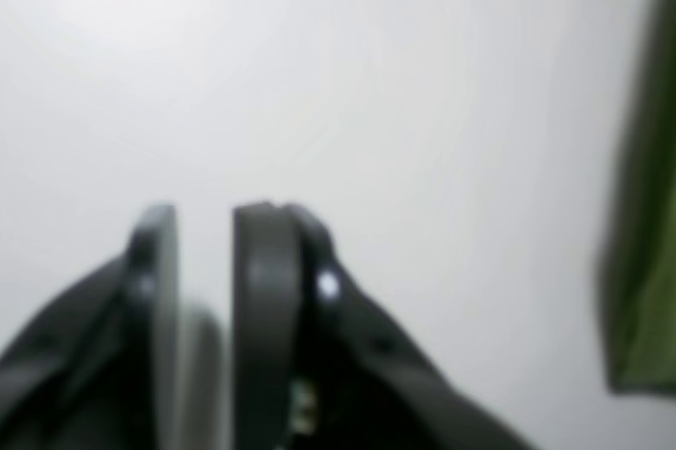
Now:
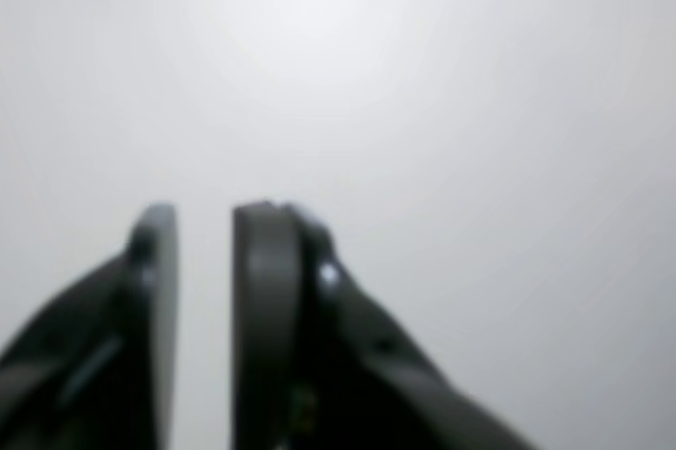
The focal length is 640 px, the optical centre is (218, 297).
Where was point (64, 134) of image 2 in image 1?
out of view
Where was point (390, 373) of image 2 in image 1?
on the gripper
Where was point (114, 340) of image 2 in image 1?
on the gripper
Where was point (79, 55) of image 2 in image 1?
out of view
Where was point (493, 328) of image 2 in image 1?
out of view
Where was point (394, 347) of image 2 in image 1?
on the gripper
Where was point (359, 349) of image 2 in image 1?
on the gripper
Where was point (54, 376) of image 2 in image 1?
on the gripper
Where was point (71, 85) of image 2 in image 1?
out of view
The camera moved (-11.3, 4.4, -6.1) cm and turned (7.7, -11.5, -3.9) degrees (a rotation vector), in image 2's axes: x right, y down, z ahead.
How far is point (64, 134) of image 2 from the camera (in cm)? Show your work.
In image 1: out of view, so can't triangulate
Depth: about 19.2 cm
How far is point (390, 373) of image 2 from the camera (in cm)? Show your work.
In image 1: it moves with the camera, so can't triangulate
Depth: about 8.0 cm
